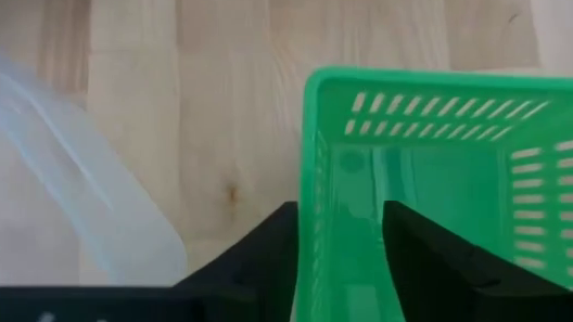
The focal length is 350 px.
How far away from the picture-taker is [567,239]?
12.9 centimetres

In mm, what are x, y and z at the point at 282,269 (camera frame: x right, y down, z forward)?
(-1, 23, 74)

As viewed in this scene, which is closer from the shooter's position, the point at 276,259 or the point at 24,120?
the point at 276,259

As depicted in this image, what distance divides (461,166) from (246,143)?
4.05 inches

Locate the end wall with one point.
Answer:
[319, 228]

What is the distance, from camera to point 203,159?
172 mm

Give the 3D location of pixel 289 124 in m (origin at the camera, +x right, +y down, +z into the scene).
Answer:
(0.002, -0.018, 0.172)

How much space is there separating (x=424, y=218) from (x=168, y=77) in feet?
0.463

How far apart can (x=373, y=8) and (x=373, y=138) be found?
0.071m

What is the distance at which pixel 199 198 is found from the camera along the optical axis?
0.556ft

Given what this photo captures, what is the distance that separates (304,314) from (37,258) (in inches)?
5.42

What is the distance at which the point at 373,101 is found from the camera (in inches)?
4.95

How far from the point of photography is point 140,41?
0.181 meters

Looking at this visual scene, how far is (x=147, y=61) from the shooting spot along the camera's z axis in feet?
0.588

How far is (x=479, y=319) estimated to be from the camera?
56 millimetres

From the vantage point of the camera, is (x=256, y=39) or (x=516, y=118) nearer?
(x=516, y=118)

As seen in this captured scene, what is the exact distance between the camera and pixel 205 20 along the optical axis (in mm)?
181

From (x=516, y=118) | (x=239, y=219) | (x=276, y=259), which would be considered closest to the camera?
(x=276, y=259)
